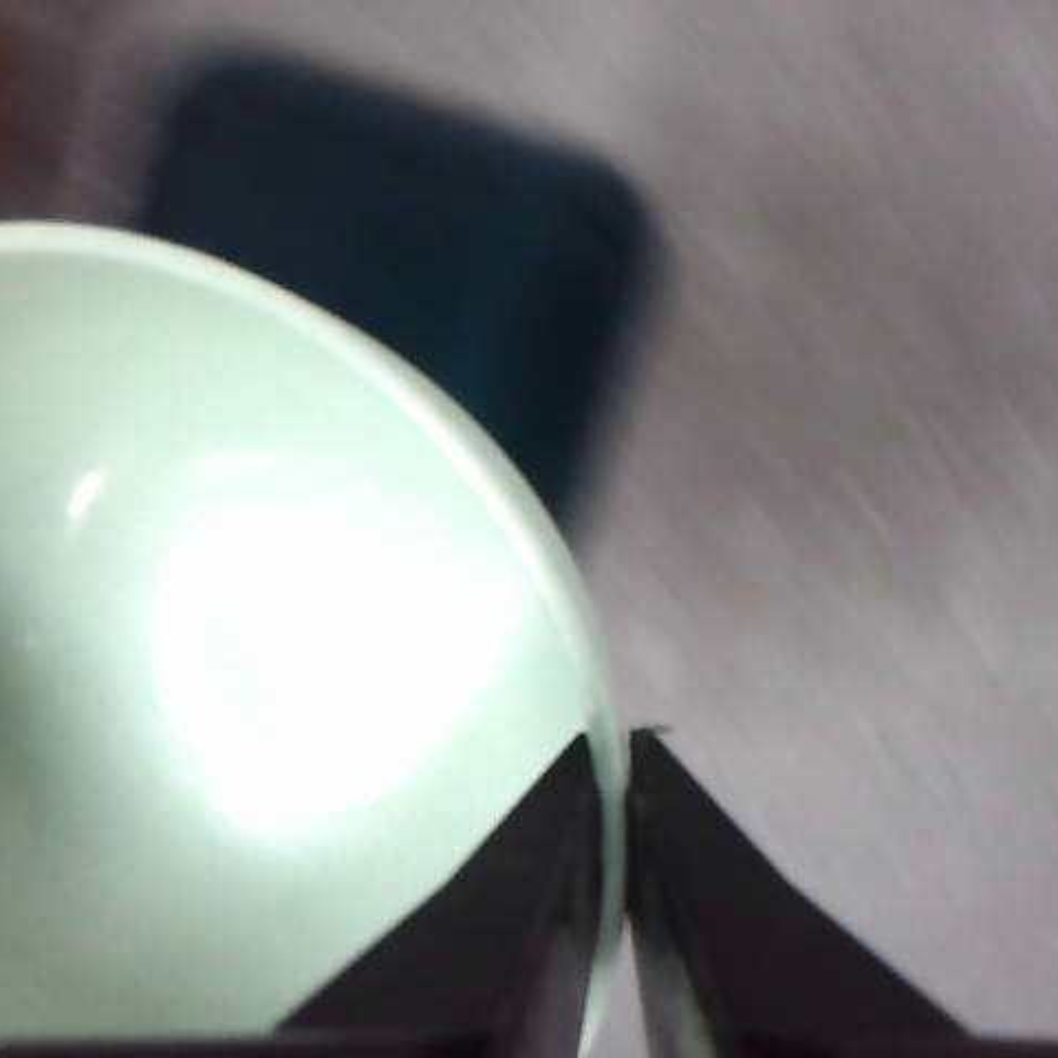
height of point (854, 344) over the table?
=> Its height is 0.0 centimetres.
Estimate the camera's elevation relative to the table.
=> The camera is at 27.8 centimetres.
